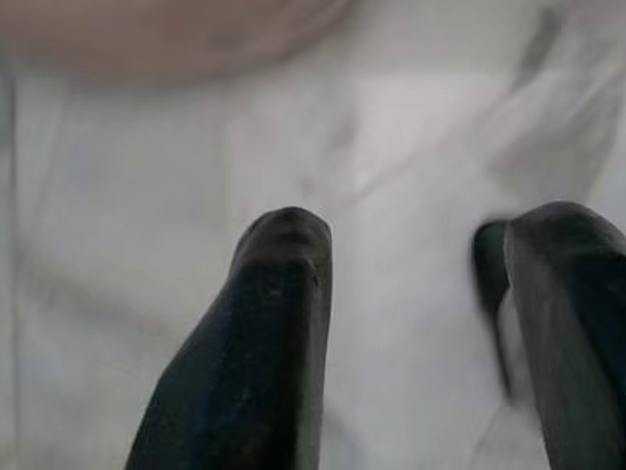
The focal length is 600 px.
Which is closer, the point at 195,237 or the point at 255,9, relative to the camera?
the point at 255,9

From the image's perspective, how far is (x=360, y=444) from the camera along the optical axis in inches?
25.65

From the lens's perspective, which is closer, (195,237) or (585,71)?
(585,71)

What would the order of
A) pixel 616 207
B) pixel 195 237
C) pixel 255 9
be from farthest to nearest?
1. pixel 195 237
2. pixel 616 207
3. pixel 255 9

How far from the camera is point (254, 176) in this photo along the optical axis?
664mm

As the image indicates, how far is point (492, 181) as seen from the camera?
60.8cm

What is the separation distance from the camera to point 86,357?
0.738 metres

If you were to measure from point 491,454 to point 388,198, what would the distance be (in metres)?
0.286

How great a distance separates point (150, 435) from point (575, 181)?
0.603 metres

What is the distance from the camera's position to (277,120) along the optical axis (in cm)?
65.4

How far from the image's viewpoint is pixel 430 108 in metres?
0.621

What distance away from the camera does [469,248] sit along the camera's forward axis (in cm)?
61.8

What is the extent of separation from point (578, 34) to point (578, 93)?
6.3cm

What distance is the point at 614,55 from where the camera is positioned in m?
0.575

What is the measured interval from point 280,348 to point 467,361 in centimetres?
59.2

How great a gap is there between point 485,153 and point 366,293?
0.195 metres

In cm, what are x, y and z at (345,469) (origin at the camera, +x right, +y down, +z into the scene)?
(3.6, 24.9, 65.8)

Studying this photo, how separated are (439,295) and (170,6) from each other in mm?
379

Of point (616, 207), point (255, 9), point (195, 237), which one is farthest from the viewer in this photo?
point (195, 237)

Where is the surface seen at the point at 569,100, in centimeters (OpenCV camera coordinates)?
(26.4, -13.8, 58.6)

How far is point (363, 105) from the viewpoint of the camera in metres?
0.637

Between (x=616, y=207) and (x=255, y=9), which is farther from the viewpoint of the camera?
(x=616, y=207)

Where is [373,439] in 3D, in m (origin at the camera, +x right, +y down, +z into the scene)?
(0.065, 0.216, 0.647)
